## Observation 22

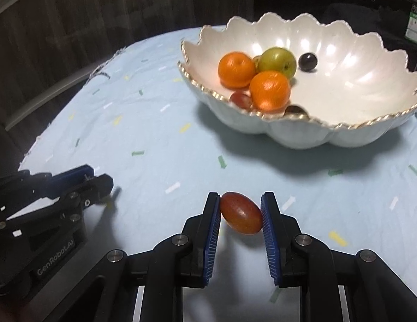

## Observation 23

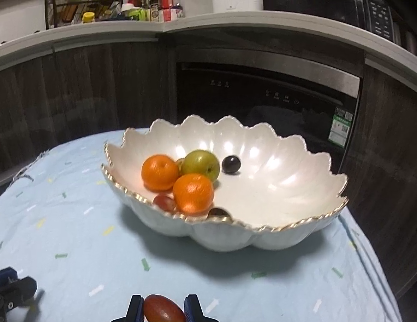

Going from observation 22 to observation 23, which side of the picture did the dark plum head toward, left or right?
left
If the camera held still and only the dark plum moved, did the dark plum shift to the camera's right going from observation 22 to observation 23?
no
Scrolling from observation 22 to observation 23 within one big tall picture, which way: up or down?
up
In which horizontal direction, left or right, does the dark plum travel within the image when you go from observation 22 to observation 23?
left
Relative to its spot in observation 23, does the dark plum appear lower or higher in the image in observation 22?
higher
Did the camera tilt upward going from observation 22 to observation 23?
yes
